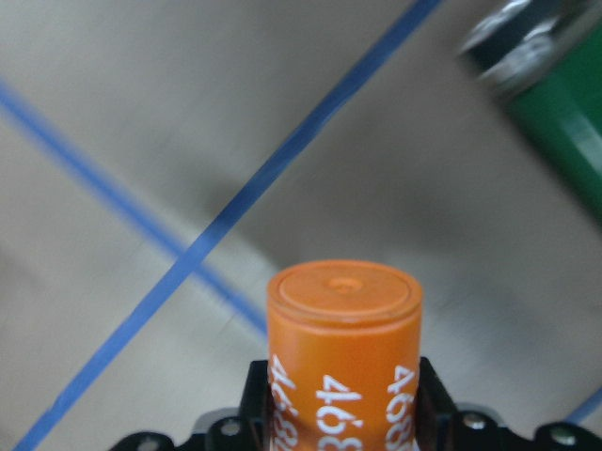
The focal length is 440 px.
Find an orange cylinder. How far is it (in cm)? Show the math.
Location: (343, 317)
Edges: (269, 355), (419, 355)
Apparent size = 419 - 269 = 150 px
Real size ~ 4.5 cm
Depth = focal length * real size / apparent size = 440 * 4.5 / 150 = 13.2 cm
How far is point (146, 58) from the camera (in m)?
0.207
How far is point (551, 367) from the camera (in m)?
0.248
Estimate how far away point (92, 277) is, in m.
0.230
